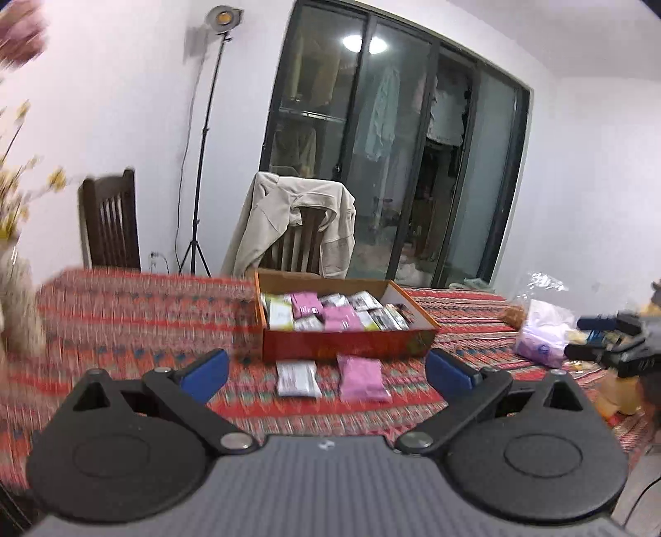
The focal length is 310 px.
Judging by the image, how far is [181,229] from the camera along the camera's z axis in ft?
5.769

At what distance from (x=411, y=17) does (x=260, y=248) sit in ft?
6.802

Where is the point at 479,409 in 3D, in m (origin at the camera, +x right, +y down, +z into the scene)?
(0.041, 0.036, 0.071)

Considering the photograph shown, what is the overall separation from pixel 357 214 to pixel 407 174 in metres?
0.516

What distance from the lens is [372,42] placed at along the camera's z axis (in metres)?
1.799

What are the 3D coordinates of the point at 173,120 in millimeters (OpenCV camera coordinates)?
(-830, -837, 1353)

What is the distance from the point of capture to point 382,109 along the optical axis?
206.0cm

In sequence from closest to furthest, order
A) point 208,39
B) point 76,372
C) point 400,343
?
point 76,372 < point 400,343 < point 208,39

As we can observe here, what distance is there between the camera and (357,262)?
2.506m

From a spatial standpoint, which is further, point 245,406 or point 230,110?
point 230,110

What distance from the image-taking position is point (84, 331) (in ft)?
1.376

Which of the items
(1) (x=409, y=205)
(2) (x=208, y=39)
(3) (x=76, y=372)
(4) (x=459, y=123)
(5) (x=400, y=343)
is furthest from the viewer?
(4) (x=459, y=123)

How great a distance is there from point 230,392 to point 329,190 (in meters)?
1.156

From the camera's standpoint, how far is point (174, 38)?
1031 mm

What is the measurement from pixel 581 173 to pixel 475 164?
43.70 inches

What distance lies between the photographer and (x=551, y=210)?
2381mm

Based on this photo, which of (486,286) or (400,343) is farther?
(486,286)

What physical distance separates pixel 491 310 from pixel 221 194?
1631 millimetres

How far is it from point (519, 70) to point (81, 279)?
340.4 cm

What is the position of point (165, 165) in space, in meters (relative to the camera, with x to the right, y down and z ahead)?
(-0.861, -0.586, 1.399)

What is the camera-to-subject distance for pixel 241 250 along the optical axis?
1.361 m

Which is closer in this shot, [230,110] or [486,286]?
[230,110]

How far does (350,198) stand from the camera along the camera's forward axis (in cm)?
143.6
